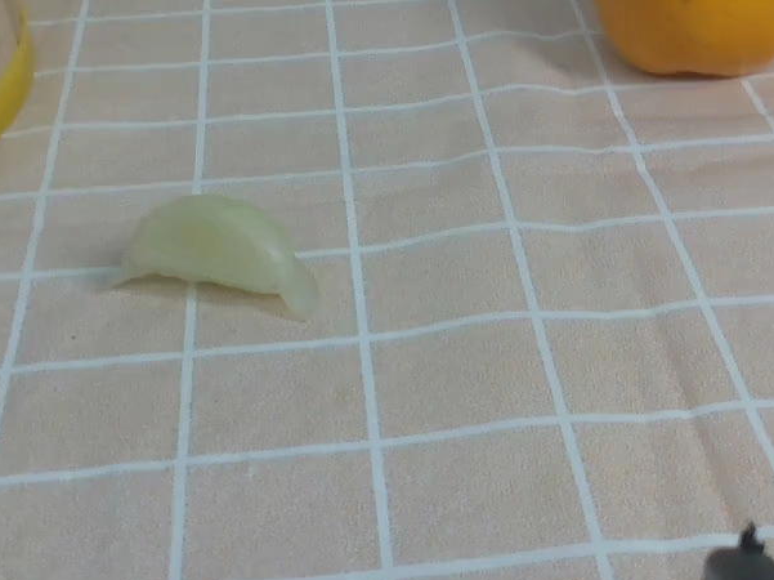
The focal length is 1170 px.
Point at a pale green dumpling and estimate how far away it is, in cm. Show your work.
Position in the image: (207, 237)
Endpoints: (134, 234), (302, 264)
Size in pixels = sqrt((302 - 134)**2 + (264 - 234)**2) = 171 px
Physical size ~ 4.8 cm
Distance = focal length * physical size / size in pixels = 1170 * 4.8 / 171 = 32.8 cm
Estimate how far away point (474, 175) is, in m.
0.37
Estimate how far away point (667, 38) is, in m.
0.39
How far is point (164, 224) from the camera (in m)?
0.33
